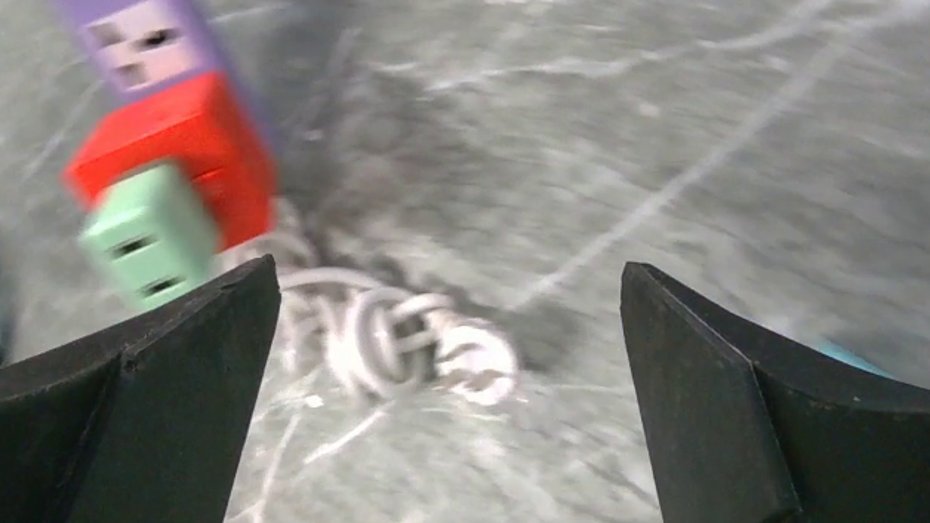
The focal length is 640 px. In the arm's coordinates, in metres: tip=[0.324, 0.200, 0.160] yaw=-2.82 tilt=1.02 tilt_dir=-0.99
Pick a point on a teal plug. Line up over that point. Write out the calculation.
Teal plug: pixel (151, 231)
Spot straight below the gripper: (599, 268)
Offset right in the image ≈ -0.120 m
Offset up in the image ≈ 0.014 m
Image right, in the arm's axes = (cos(yaw), sin(yaw)) = (cos(-2.82), sin(-2.82)) = (-0.949, -0.316)
Image up, in the arm's axes = (-sin(yaw), cos(yaw)) = (0.316, -0.949)
Move = offset right × image right + offset up × image up = -0.120 × (-0.949, -0.316) + 0.014 × (0.316, -0.949) = (0.118, 0.025) m
Goal = tip + move = (0.324, 0.200) + (0.118, 0.025) = (0.442, 0.225) m
Distance to move = √(0.118² + 0.025²) = 0.121 m
Already lined up (within 0.02 m)? 0.121 ≥ 0.02, so no
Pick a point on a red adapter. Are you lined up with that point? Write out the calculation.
Red adapter: pixel (182, 125)
Spot straight below the gripper: (599, 268)
Offset right in the image ≈ -0.134 m
Offset up in the image ≈ 0.055 m
Image right, in the arm's axes = (cos(yaw), sin(yaw)) = (cos(-2.82), sin(-2.82)) = (-0.949, -0.316)
Image up, in the arm's axes = (-sin(yaw), cos(yaw)) = (0.316, -0.949)
Move = offset right × image right + offset up × image up = -0.134 × (-0.949, -0.316) + 0.055 × (0.316, -0.949) = (0.145, -0.010) m
Goal = tip + move = (0.324, 0.200) + (0.145, -0.010) = (0.469, 0.190) m
Distance to move = √(0.145² + (-0.010)²) = 0.145 m
Lined up (within 0.02 m)? 0.145 ≥ 0.02, so no
